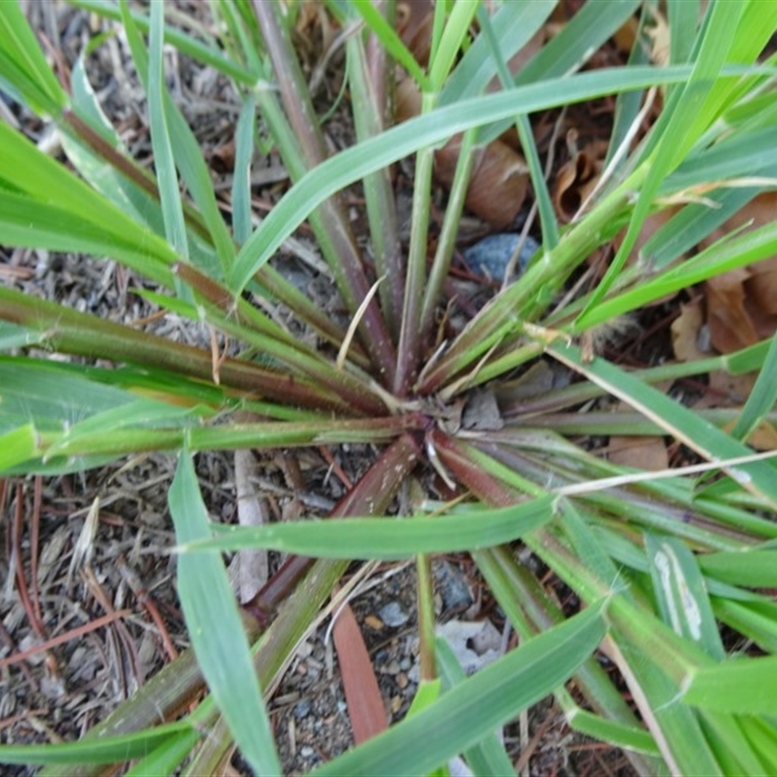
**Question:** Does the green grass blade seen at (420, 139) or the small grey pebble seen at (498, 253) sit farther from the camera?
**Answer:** small grey pebble

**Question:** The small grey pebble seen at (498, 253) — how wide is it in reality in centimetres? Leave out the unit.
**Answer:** 1.5

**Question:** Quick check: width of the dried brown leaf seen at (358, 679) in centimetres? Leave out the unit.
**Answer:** 0.9

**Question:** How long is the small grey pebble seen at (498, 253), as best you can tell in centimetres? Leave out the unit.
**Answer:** 2.5

